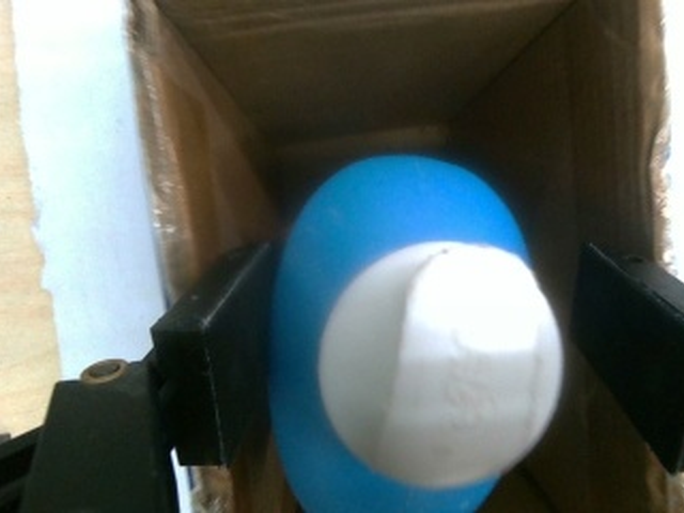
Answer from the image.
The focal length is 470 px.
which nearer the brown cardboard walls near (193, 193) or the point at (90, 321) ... brown cardboard walls near (193, 193)
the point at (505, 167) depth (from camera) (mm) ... 164
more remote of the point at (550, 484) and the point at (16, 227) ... point at (16, 227)
